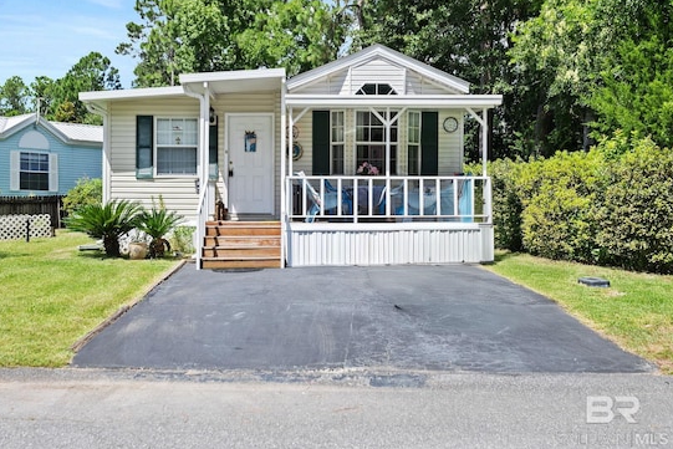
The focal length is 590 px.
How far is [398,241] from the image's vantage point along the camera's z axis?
35.9 ft

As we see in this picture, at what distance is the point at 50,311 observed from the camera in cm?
678

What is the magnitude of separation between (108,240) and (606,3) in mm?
11477

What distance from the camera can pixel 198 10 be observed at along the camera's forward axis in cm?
2342

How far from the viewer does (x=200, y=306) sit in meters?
7.32

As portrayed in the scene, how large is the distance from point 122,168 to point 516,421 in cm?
1081

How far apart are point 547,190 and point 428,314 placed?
5310 millimetres

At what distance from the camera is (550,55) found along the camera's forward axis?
17501 mm

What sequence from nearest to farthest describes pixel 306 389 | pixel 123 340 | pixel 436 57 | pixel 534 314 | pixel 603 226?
pixel 306 389
pixel 123 340
pixel 534 314
pixel 603 226
pixel 436 57

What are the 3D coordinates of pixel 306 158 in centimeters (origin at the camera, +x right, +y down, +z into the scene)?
(-65, -143, 1275)

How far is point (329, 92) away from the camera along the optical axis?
1274 cm

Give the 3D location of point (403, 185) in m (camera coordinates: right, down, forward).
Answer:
(1.26, -0.73, 11.19)

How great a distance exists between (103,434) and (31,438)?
42 centimetres

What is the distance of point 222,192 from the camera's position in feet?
41.3

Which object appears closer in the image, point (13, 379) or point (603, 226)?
point (13, 379)

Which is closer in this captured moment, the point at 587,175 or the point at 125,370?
the point at 125,370

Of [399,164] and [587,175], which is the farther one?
[399,164]

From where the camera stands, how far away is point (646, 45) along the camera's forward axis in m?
11.6

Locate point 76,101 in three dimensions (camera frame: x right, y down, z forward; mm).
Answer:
(-19799, -9377, 44060)

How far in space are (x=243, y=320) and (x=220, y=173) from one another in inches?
256

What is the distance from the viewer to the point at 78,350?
5493 mm

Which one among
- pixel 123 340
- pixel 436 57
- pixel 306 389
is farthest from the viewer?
pixel 436 57

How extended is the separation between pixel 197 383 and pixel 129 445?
1318mm
